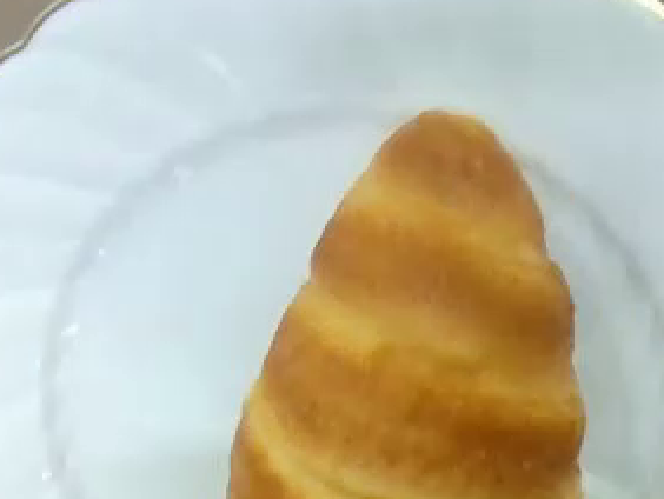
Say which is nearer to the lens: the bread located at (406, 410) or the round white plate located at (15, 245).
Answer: the bread
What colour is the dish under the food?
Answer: The dish is white.
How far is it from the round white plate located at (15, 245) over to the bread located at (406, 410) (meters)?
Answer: ~0.095 m
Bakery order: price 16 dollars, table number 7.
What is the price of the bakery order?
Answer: 16 dollars
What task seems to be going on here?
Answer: The task isn't clear from the photo, but it may involve handling or serving the pastry on the plate.
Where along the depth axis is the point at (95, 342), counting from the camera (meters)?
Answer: ~0.184 m
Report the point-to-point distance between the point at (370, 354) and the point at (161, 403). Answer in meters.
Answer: ~0.065 m
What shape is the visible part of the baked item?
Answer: It is a cone-like shape that narrows to a rounded tip, with spiral ridges around it.
